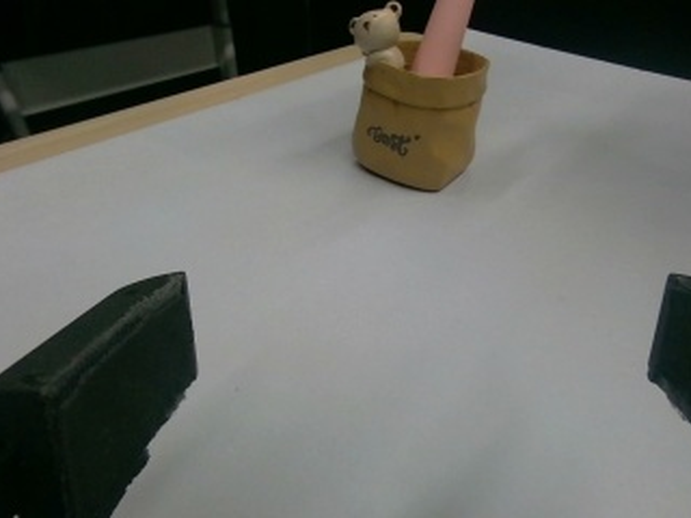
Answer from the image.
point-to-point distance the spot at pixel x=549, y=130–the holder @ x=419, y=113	18.3 centimetres
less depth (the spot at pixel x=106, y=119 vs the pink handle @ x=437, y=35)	the pink handle @ x=437, y=35
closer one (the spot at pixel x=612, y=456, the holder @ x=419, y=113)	the spot at pixel x=612, y=456
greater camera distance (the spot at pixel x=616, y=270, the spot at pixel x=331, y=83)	the spot at pixel x=331, y=83
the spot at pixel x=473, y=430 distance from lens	17.9 centimetres
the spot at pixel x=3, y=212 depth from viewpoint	29.1 centimetres
